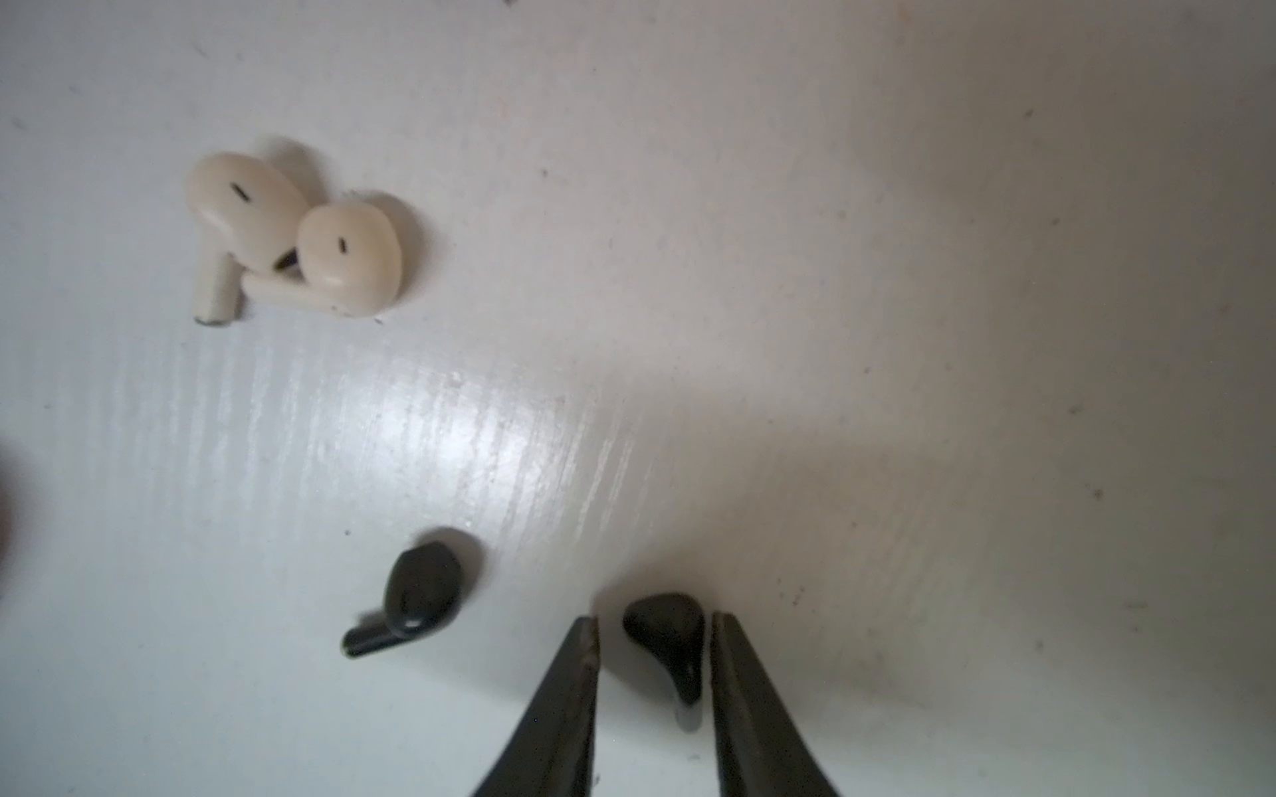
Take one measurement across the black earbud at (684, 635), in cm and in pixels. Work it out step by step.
True size ≈ 1.3 cm
Endpoints: (656, 659), (704, 620)
Size in pixels = √((704 - 656)² + (659 - 620)²) = 62 px
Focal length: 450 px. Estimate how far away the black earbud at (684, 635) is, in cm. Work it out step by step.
Distance from the camera = focal length × true size / size in pixels = 450 × 1.3 / 62 = 9.4 cm
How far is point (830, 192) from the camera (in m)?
0.08
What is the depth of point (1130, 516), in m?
0.09
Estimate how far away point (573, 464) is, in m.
0.09
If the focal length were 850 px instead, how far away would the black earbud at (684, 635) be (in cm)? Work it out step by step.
Distance from the camera = focal length × true size / size in pixels = 850 × 1.3 / 62 = 17.8 cm
